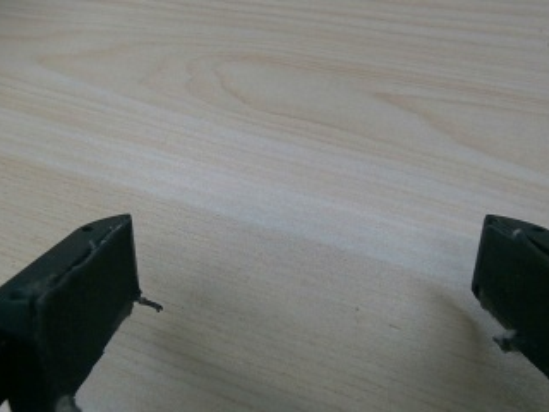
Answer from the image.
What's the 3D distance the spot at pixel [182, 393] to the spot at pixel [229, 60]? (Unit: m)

About 0.132 meters apart.

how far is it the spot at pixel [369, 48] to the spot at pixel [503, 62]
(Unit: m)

Roughly 0.055 meters in a straight line.

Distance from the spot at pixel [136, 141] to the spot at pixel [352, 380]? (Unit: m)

I get 0.112 meters.

